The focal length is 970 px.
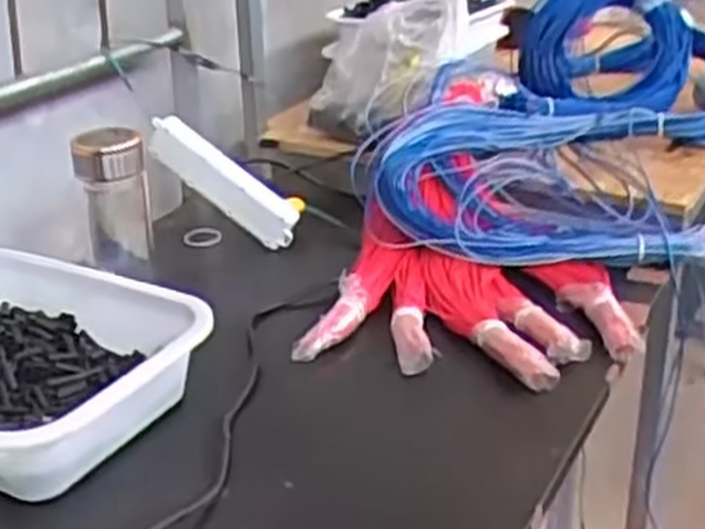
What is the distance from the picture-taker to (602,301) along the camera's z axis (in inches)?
36.70

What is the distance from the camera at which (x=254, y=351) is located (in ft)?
3.019

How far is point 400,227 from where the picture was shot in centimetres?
102.8

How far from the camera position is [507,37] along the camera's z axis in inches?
66.55

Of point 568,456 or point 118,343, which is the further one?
point 118,343

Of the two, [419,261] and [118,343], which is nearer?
[118,343]

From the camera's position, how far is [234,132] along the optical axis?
1.389 m

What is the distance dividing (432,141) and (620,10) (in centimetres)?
59.5

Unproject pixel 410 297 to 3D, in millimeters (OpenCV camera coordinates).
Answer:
(56, 32, 947)

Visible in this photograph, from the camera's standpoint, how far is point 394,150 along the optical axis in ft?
3.714

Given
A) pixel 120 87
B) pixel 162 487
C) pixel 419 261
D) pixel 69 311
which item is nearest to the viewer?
pixel 162 487

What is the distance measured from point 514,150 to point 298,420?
566 millimetres

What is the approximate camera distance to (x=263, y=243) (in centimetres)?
112.0

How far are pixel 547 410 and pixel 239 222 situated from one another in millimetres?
454

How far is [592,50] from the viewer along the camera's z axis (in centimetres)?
157.6

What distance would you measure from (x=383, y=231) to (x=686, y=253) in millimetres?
321

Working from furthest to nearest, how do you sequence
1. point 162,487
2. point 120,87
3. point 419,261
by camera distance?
point 120,87
point 419,261
point 162,487

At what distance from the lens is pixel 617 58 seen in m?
1.617

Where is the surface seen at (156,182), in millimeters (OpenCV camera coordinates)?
(-252, -104, 1230)

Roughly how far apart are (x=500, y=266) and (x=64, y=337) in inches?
17.46

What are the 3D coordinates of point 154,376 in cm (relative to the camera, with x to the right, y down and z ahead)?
(-15.2, 8.6, 74.1)

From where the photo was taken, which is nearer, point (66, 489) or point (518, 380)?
point (66, 489)

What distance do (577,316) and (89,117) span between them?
0.591 m
